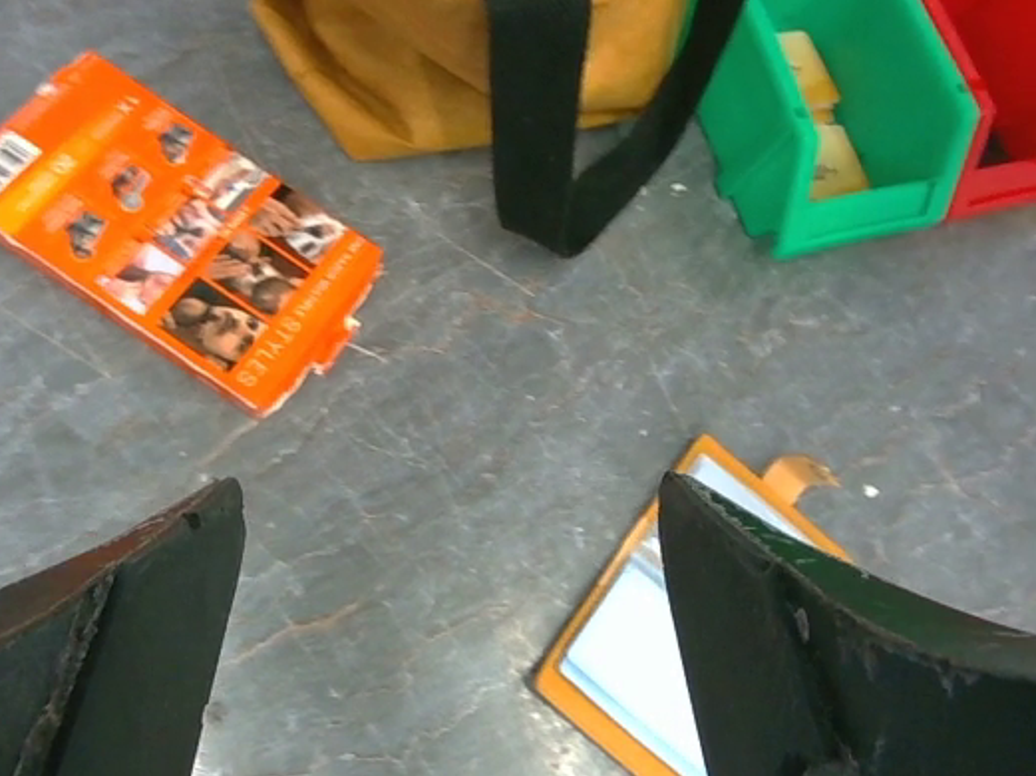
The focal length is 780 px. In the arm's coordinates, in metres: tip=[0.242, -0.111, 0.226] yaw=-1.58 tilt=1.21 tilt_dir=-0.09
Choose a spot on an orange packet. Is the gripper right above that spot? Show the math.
Orange packet: at (162, 225)
Going straight down, the gripper lands at: (350, 596)
Error right in the image ≈ -0.096 m
Error up in the image ≈ 0.162 m
Image right, in the arm's axes = (cos(yaw), sin(yaw)) = (cos(-1.58), sin(-1.58)) = (-0.009, -1.000)
Image up, in the arm's axes = (-sin(yaw), cos(yaw)) = (1.000, -0.009)
Move = error right * image right + error up * image up = -0.096 * (-0.009, -1.000) + 0.162 * (1.000, -0.009) = (0.163, 0.095) m
New position = tip + move = (0.242, -0.111) + (0.163, 0.095) = (0.405, -0.016) m
Distance to move = sqrt(0.163^2 + 0.095^2) = 0.189 m
Lined up (within 0.02 m)? 0.189 >= 0.02, so no
